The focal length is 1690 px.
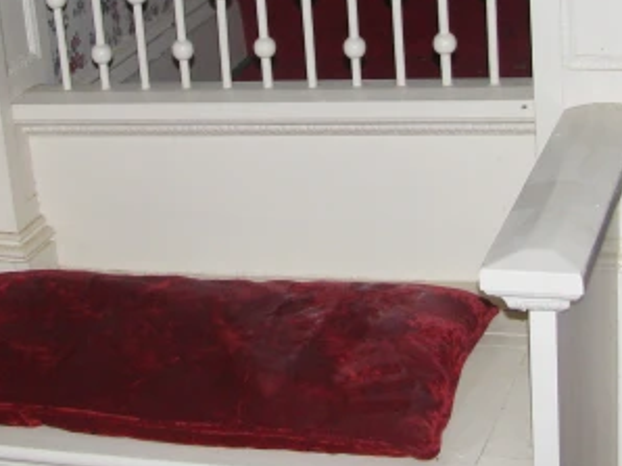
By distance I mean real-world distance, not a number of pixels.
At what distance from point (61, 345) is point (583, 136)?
30.8 inches

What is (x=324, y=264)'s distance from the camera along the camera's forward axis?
2689mm

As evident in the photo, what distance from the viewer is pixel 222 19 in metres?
2.65

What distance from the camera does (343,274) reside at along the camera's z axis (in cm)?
268

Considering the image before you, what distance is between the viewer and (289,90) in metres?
2.61

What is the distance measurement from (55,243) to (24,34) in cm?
35

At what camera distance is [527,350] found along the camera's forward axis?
242 centimetres

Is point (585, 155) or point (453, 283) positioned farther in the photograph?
point (453, 283)

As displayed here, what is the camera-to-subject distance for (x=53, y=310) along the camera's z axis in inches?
98.2

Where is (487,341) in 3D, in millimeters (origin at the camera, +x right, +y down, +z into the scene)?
(252, 155, 2448)

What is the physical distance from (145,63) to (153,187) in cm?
20

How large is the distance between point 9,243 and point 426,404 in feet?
2.93

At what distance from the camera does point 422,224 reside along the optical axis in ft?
8.57

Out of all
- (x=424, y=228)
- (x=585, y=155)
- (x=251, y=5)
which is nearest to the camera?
(x=585, y=155)

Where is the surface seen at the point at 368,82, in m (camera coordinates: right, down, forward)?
(0.09, -0.24, 2.65)

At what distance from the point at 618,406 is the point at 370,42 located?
131 cm

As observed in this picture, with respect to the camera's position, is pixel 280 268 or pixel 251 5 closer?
pixel 280 268

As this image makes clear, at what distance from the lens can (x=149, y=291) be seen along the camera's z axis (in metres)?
2.53

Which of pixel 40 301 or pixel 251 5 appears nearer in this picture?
pixel 40 301

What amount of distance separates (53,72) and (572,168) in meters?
1.07

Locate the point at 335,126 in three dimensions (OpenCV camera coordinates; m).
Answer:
(0.04, -0.16, 2.58)

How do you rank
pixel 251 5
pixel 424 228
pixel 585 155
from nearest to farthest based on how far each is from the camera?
1. pixel 585 155
2. pixel 424 228
3. pixel 251 5

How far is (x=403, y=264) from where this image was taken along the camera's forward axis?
8.70 feet
